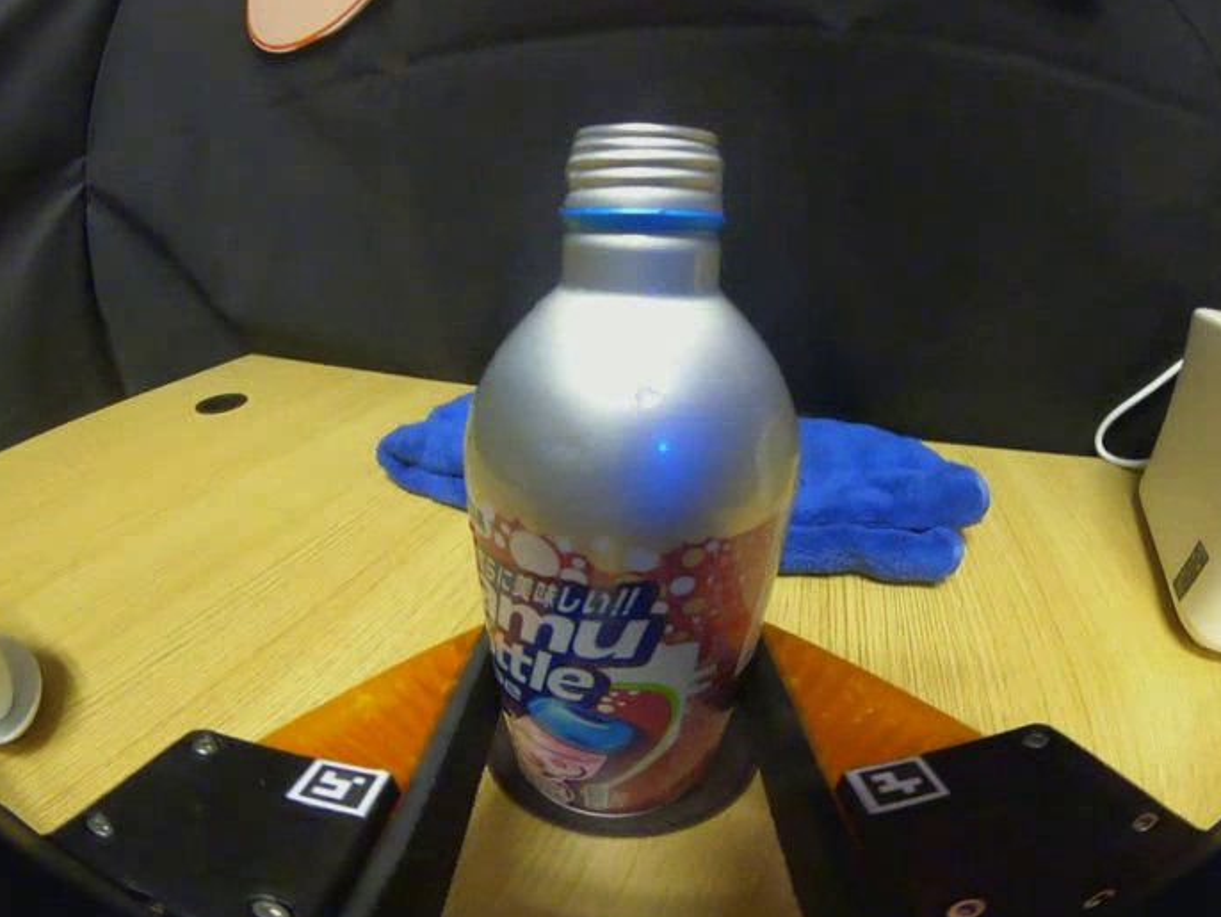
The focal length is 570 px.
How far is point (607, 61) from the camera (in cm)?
31.8
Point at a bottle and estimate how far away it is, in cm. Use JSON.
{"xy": [629, 421], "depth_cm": 7.8}
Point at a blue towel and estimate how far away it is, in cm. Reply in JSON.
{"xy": [881, 506], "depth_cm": 24.9}
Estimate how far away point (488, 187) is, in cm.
39.2
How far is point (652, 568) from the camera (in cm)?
7.9
